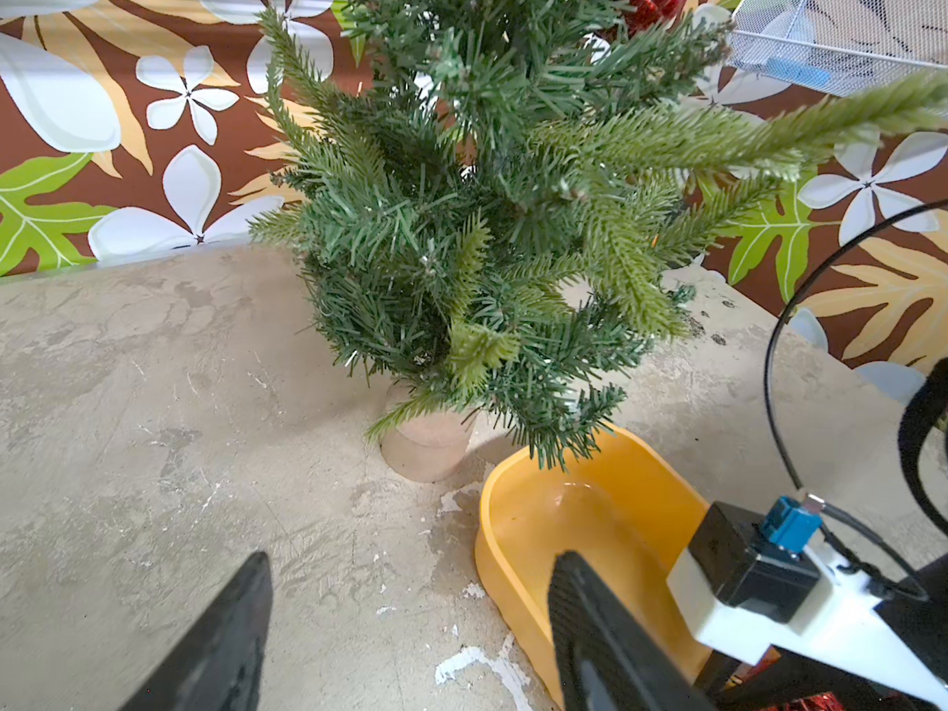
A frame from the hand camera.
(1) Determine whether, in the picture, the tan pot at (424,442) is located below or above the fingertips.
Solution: The tan pot at (424,442) appears above the fingertips in the picture.
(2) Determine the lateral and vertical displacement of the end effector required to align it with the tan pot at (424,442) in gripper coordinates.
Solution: Move 0.8 centimeters to the right and 15.1 centimeters down.
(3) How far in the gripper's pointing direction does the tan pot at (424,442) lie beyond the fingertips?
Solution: Around 21.5 centimeters to go.
